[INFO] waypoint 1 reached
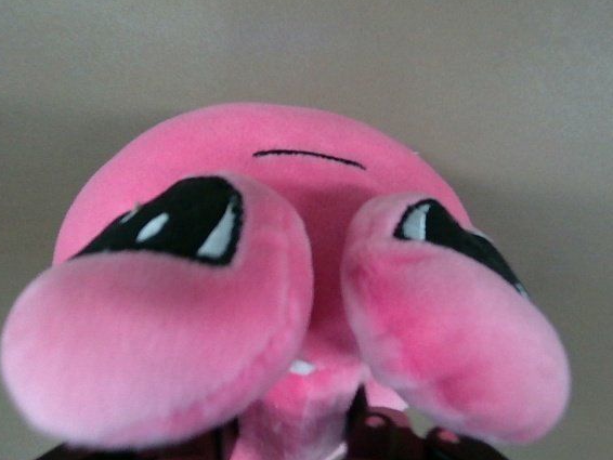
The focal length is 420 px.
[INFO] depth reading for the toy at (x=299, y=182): 179 millimetres
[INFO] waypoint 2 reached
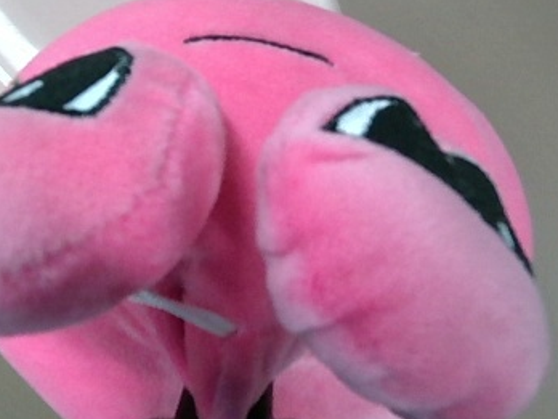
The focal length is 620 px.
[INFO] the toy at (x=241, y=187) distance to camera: 142 millimetres
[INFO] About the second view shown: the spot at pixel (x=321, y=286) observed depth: 115 millimetres
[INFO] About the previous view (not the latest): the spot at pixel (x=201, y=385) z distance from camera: 92 millimetres
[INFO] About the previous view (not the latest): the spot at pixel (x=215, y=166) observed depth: 179 millimetres
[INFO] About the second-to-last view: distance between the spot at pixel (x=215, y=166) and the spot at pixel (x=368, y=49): 104 millimetres
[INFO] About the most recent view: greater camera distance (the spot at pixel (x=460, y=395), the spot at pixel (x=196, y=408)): the spot at pixel (x=196, y=408)
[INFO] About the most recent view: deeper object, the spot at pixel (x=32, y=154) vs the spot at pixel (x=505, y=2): the spot at pixel (x=505, y=2)
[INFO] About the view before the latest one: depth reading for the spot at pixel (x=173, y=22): 216 millimetres
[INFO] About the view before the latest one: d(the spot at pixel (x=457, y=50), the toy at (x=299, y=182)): 116 millimetres
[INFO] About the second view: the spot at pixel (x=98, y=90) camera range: 121 millimetres
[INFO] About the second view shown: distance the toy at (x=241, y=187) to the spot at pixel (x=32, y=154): 49 millimetres
